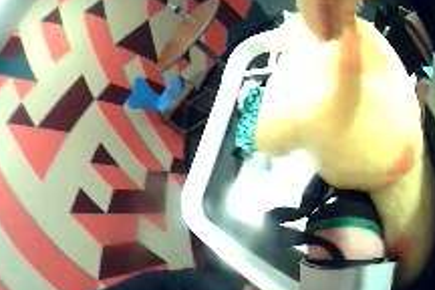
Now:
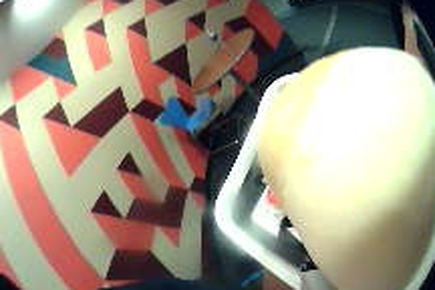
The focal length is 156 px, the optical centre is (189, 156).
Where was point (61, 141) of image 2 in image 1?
[28, 145]
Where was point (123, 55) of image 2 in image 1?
[83, 41]
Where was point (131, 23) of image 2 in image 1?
[89, 6]
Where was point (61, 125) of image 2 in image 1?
[26, 127]
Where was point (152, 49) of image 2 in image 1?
[112, 30]
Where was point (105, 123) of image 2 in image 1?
[71, 116]
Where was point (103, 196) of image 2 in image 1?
[80, 193]
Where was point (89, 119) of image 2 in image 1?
[54, 115]
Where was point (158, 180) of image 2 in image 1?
[134, 166]
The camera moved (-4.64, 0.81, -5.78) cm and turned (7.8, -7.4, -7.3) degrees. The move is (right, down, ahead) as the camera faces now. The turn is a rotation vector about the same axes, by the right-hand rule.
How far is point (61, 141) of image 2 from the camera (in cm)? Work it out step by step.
Same point in image 1: (28, 145)
Lens distortion: too large to triangulate
Estimated depth ≈ 116.5 cm
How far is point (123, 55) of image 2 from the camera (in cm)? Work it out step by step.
Same point in image 1: (83, 41)
Lens distortion: too large to triangulate
Estimated depth ≈ 176.9 cm
